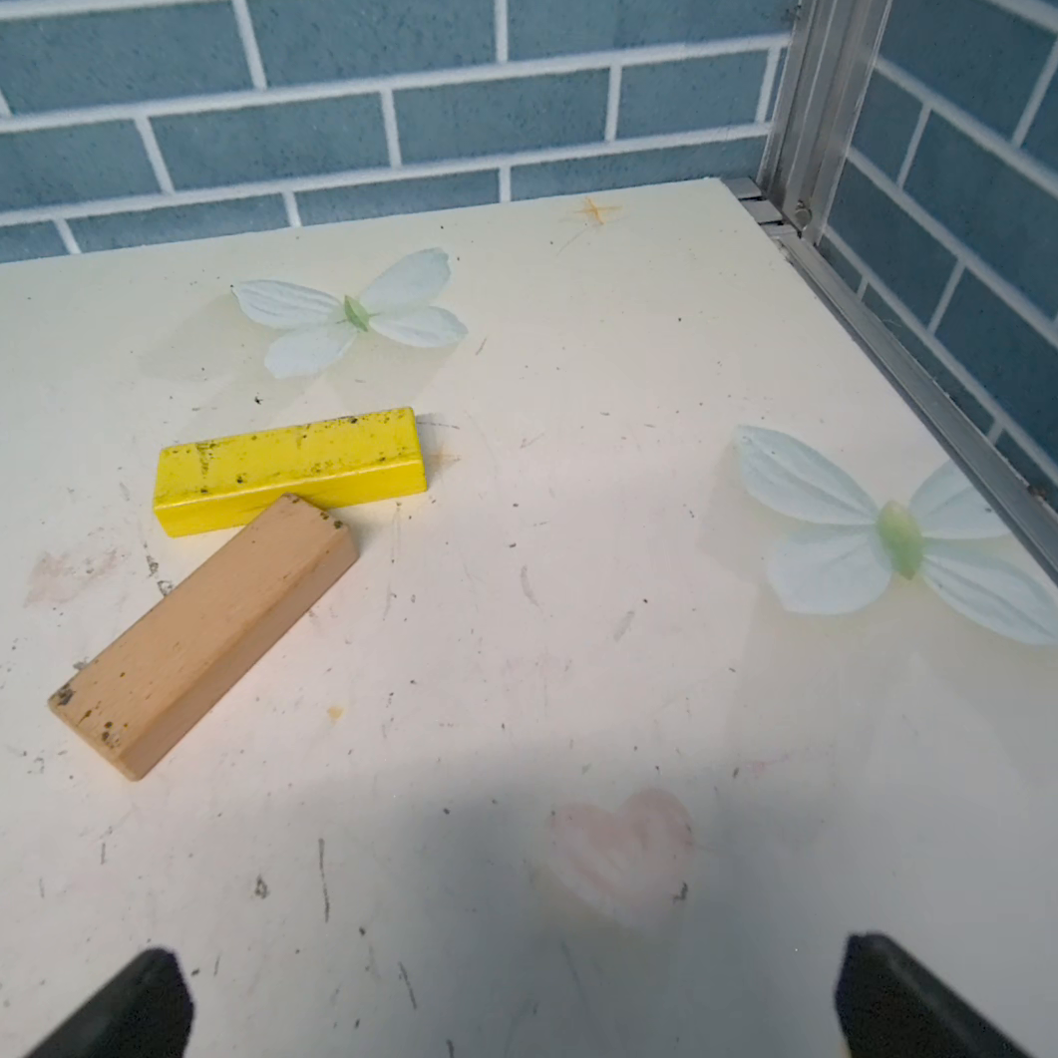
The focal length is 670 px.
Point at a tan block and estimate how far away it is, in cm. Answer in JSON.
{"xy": [204, 633], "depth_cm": 19.4}
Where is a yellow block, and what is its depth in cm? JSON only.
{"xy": [291, 468], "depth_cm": 23.5}
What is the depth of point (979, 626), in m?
0.206
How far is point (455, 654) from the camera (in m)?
0.204
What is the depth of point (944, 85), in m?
0.308
